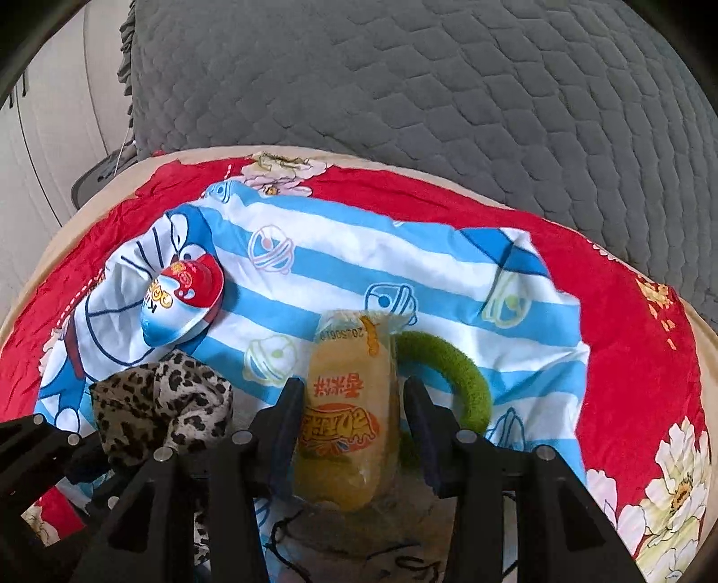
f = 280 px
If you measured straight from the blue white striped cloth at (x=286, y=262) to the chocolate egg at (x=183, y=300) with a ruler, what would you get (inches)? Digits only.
2.8
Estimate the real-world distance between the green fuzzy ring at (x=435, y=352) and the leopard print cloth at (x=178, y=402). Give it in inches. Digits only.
5.0
